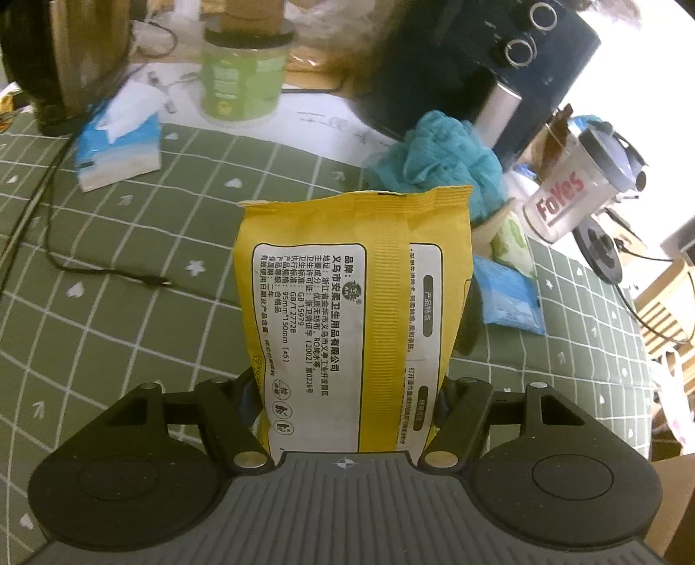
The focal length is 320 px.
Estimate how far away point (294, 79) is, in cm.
37.7
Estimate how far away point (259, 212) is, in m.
0.10
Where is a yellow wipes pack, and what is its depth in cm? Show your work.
Location: (354, 313)
Edges: (244, 331), (459, 324)
Size in pixels = √((459 - 244)² + (331 - 324)²) = 215 px
Physical size ≈ 7.1 cm
Distance from the camera = focal length × physical size / size in pixels = 320 × 7.1 / 215 = 10.6 cm
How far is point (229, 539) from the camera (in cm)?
3.6
